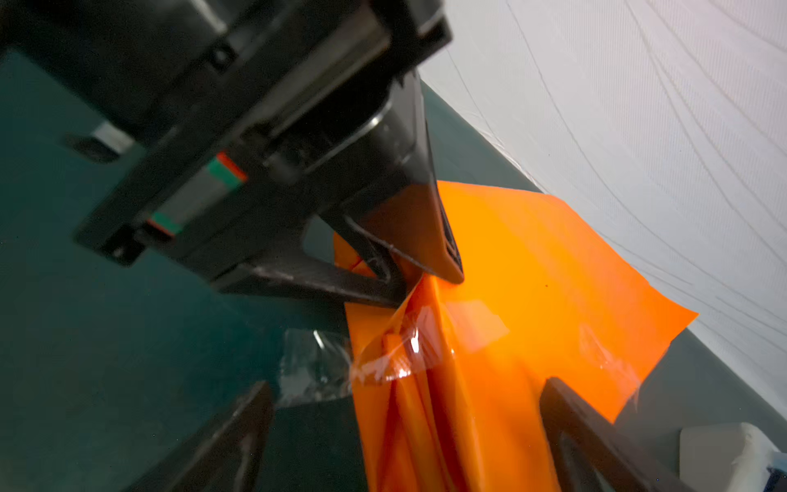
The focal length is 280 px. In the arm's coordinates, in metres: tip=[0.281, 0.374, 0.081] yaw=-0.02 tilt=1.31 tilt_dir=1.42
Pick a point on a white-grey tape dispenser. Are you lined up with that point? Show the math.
White-grey tape dispenser: at (723, 456)
Where the gripper would land if lowered straight down: (338, 445)
Error right in the image: about 0.305 m
Error up in the image: about 0.016 m (measured parallel to the ground, though from here the point appears below the landing spot)
Image right, in the arm's axes = (cos(yaw), sin(yaw)) = (cos(-0.02), sin(-0.02)) = (1.000, -0.020)
Image up, in the arm's axes = (-sin(yaw), cos(yaw)) = (0.020, 1.000)
Move = error right * image right + error up * image up = 0.305 * (1.000, -0.020) + 0.016 * (0.020, 1.000) = (0.305, 0.010) m
Goal = tip + move = (0.281, 0.374) + (0.305, 0.010) = (0.586, 0.384) m
Distance to move = sqrt(0.305^2 + 0.010^2) = 0.305 m
Lined up (within 0.02 m)? 0.305 >= 0.02, so no
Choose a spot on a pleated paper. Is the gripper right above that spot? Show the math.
Pleated paper: at (490, 383)
Where the gripper would land if lowered straight down: (338, 445)
Error right in the image: about 0.030 m
Error up in the image: about 0.006 m
Image right, in the arm's axes = (cos(yaw), sin(yaw)) = (cos(-0.02), sin(-0.02)) = (1.000, -0.020)
Image up, in the arm's axes = (-sin(yaw), cos(yaw)) = (0.020, 1.000)
Move = error right * image right + error up * image up = 0.030 * (1.000, -0.020) + 0.006 * (0.020, 1.000) = (0.030, 0.005) m
Goal = tip + move = (0.281, 0.374) + (0.030, 0.005) = (0.311, 0.379) m
Distance to move = sqrt(0.030^2 + 0.005^2) = 0.030 m
Lined up (within 0.02 m)? 0.030 >= 0.02, so no
